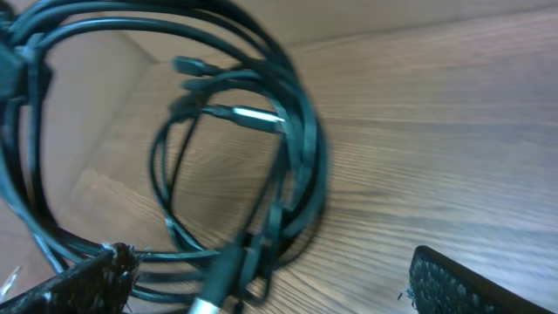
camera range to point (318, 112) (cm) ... 44
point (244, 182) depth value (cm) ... 45
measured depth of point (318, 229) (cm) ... 35
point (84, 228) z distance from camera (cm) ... 66
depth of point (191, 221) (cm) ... 47
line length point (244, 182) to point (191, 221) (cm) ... 12
